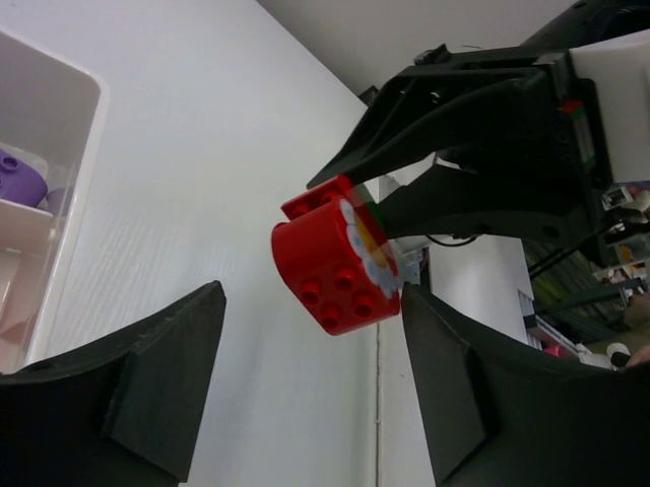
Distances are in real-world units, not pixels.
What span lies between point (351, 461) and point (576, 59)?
0.395 metres

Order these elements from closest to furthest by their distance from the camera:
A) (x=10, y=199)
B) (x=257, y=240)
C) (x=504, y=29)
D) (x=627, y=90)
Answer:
(x=627, y=90), (x=10, y=199), (x=257, y=240), (x=504, y=29)

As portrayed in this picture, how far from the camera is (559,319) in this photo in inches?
115.86

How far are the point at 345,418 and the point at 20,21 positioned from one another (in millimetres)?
461

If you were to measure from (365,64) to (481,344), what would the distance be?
2.320 feet

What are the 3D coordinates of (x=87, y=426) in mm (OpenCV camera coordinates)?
(-41, 31, 67)

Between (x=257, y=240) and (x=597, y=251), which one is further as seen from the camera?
(x=597, y=251)

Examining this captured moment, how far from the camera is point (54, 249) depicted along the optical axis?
203 mm

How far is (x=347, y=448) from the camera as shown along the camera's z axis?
0.405m

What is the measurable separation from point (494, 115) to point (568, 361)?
4.09 inches

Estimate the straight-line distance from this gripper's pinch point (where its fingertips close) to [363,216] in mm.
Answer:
56

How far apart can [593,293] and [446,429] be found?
3.458 m

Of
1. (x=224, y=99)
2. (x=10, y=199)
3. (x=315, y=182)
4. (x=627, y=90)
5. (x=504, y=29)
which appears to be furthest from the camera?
(x=504, y=29)

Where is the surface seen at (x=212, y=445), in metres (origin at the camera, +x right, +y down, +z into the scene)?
(-0.091, 0.158, 0.309)

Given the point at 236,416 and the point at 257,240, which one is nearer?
the point at 236,416

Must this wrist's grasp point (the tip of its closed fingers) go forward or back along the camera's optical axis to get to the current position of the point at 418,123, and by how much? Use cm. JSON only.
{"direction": "forward", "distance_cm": 2.3}

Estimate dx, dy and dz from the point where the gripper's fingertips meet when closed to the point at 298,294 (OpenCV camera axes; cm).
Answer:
(-0.6, 0.3, 1.7)

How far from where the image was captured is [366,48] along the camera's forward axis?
67.9 centimetres

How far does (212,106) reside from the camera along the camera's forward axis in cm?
43.9

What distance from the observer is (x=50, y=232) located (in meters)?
0.215

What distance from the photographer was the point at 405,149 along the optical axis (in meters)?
0.182

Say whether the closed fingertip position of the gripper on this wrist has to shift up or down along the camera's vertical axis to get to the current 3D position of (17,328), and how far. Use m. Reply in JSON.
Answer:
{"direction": "down", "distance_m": 0.032}

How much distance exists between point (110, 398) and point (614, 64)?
0.174 meters

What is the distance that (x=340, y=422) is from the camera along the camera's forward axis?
1.346 ft

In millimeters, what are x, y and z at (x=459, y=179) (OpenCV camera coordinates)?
(71, -35, 215)

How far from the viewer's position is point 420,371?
12.3 cm
